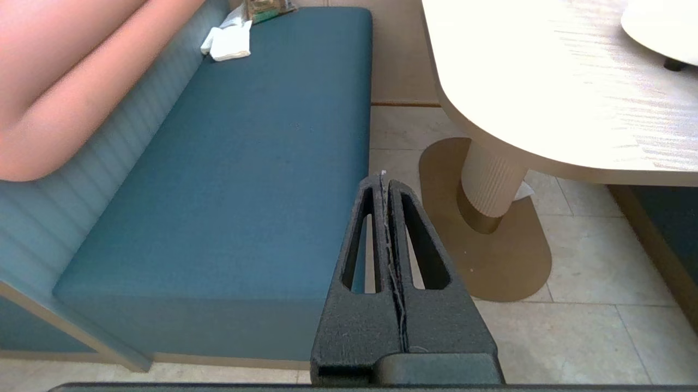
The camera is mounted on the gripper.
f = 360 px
[request] How far is the point at x=278, y=349 from the point at x=29, y=284? Measure in cm.
[reply] 39.7
[request] Would you say the point at x=29, y=284 is behind the point at x=278, y=349, depth-wise, from the camera's view? Return a boolean.
[reply] false
[request] Which sits further from the lens, the point at x=209, y=90 or the point at x=561, y=282?
[reply] point at x=561, y=282
[request] Give me the depth of the point at x=497, y=73. Measure in cm.
[reply] 44.3
[request] Tell me the distance between the point at x=643, y=240 and the point at x=497, y=73. Measure in cm.
[reply] 97.5
[request] how much farther is the point at x=643, y=240 compared to the point at x=483, y=133
Measure in cm.
[reply] 69.0
